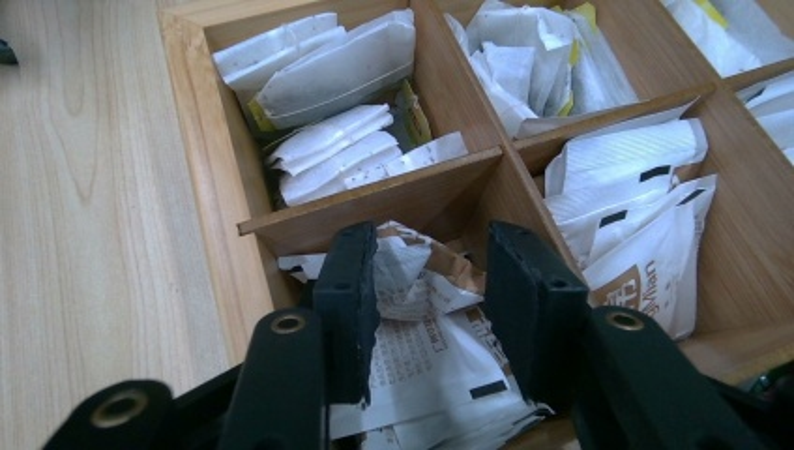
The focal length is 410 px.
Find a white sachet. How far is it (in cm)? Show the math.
Position in the image: (332, 135)
Endpoints: (273, 166), (386, 106)
Span in pixels = sqrt((386 - 273)^2 + (166 - 106)^2) = 128 px
Physical span: about 4.2 cm
Depth = focal length * physical span / span in pixels = 410 * 4.2 / 128 = 13.5 cm
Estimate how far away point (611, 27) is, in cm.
14.6
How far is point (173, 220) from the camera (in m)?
0.18
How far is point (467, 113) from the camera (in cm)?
12.3
